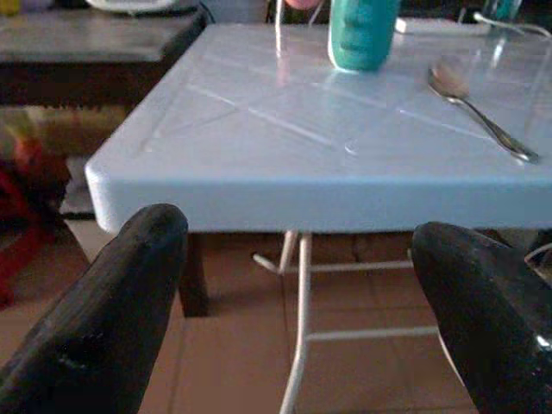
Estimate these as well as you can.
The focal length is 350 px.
I want to know how far the spot at (195,335) is from the camera.
A. 92.0 centimeters
B. 141.5 centimeters
-> A
I'm wondering how far the spot at (461,354) is from the spot at (246,90).
A. 14.7 centimeters
B. 21.8 centimeters
C. 32.4 centimeters
-> C
From the camera, how far is the spot at (217,132)?
A. 42.8 centimeters
B. 26.5 centimeters
-> B
